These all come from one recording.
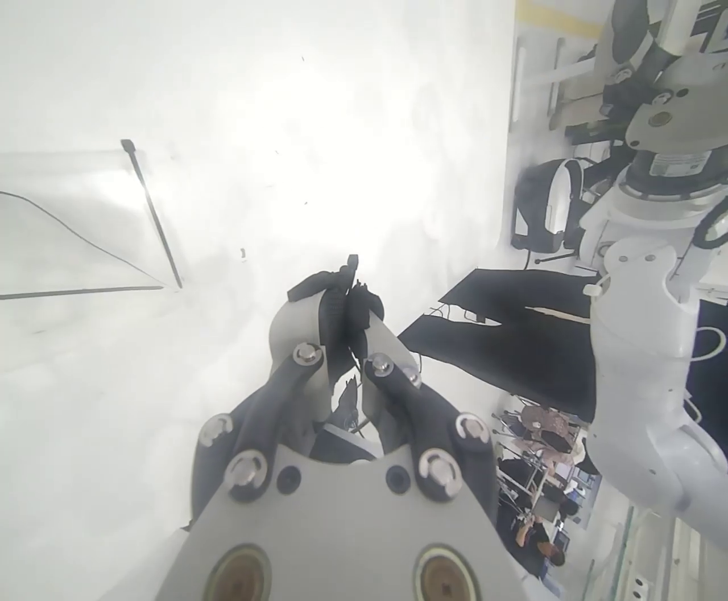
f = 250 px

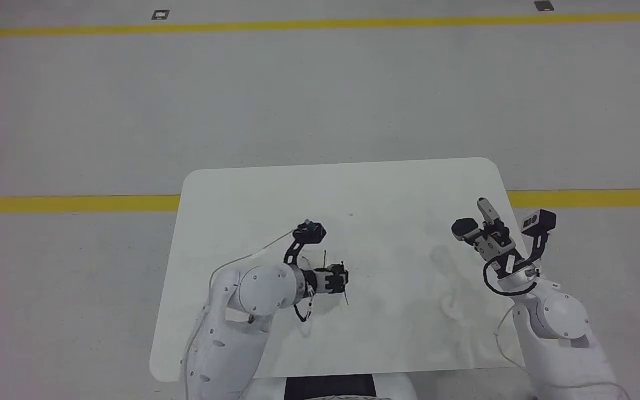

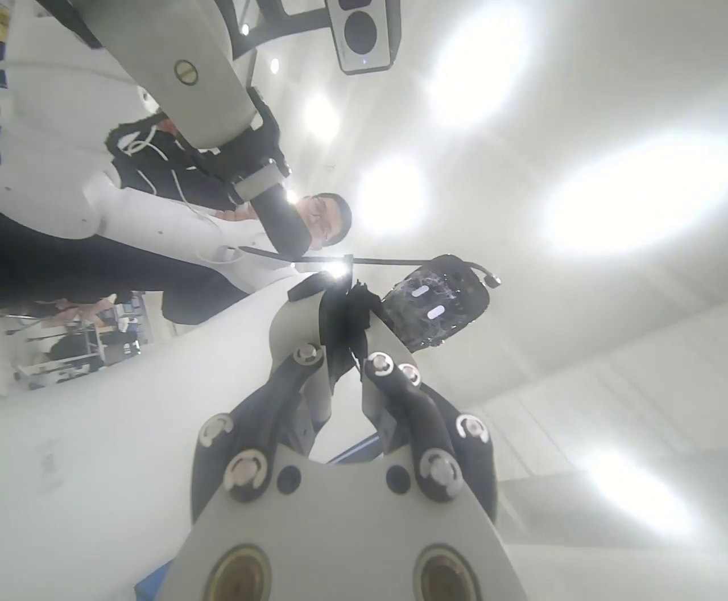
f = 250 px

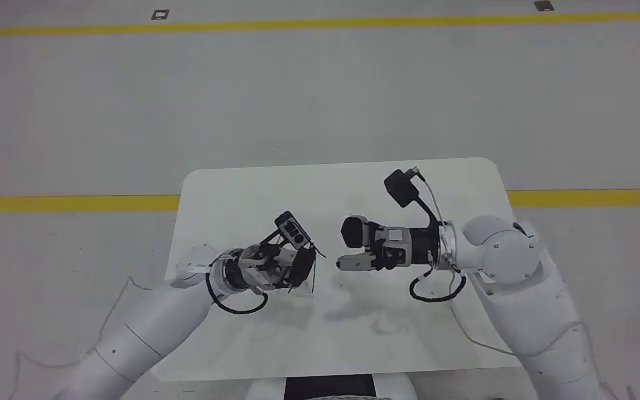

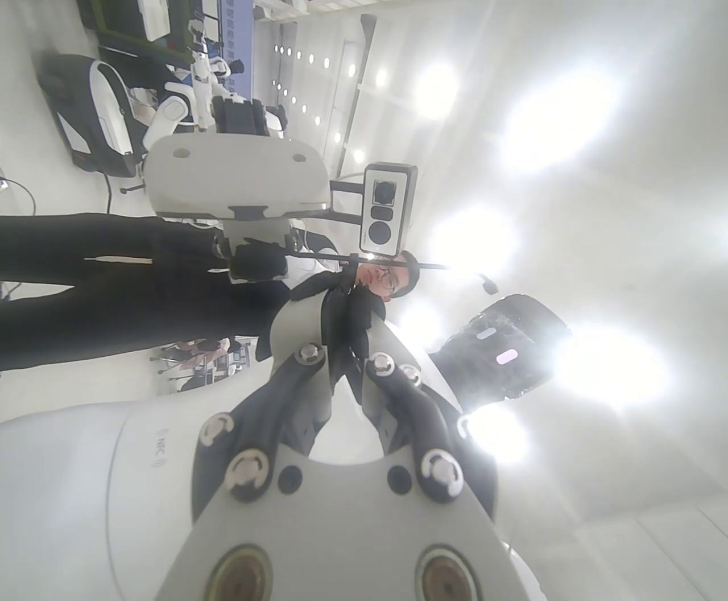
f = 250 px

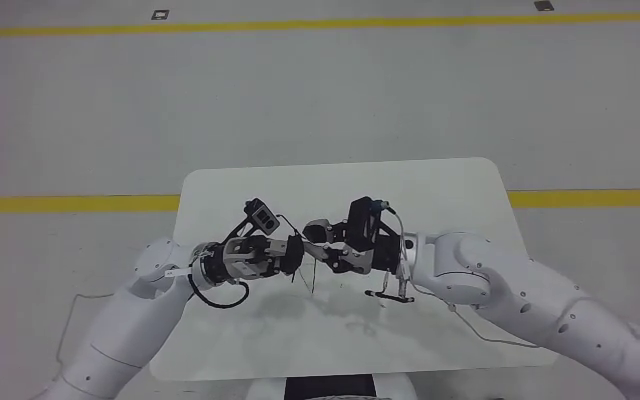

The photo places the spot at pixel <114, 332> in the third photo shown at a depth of 3535 millimetres.
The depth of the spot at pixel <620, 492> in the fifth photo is 3151 millimetres.
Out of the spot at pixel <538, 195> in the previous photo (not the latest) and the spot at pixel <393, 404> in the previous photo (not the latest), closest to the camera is the spot at pixel <393, 404> in the previous photo (not the latest).
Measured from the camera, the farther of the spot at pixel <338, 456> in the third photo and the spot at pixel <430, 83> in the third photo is the spot at pixel <430, 83> in the third photo.
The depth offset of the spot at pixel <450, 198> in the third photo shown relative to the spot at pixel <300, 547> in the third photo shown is 4087 millimetres.
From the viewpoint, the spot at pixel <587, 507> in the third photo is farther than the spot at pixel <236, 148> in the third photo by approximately 3237 millimetres.
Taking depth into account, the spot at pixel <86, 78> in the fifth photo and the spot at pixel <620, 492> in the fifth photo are 6436 millimetres apart.
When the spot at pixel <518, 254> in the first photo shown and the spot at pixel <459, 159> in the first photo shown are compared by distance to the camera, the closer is the spot at pixel <459, 159> in the first photo shown.
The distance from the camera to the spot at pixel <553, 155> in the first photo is 2313 millimetres.
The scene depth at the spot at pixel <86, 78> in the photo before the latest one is 1549 millimetres.
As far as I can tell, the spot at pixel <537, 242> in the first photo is 2154 millimetres from the camera.
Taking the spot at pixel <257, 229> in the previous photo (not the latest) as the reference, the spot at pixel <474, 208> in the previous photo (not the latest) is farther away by 3993 millimetres.
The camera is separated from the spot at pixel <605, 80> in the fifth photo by 2978 millimetres.
